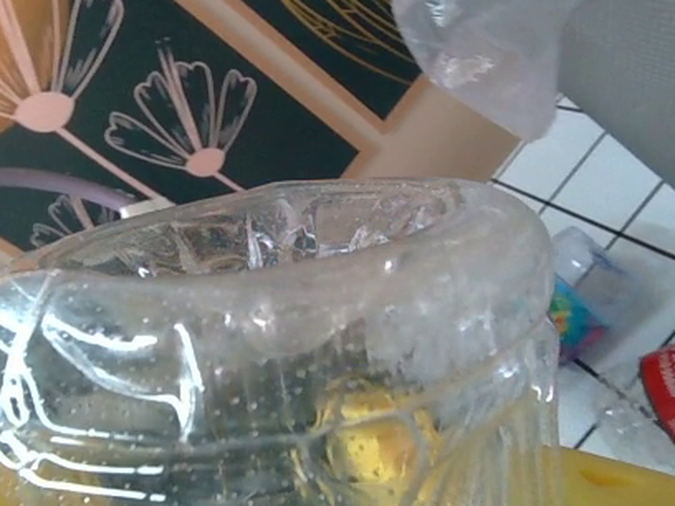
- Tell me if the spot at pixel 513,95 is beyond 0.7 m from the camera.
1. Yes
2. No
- 2. No
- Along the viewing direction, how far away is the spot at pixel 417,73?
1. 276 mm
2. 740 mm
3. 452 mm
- 2. 740 mm
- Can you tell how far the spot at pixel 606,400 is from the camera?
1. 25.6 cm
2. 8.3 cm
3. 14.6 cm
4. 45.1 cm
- 4. 45.1 cm
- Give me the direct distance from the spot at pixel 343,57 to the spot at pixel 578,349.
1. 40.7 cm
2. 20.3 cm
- 1. 40.7 cm
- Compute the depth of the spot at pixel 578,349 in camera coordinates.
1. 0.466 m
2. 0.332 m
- 1. 0.466 m
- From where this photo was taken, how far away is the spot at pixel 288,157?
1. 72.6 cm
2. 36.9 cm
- 1. 72.6 cm
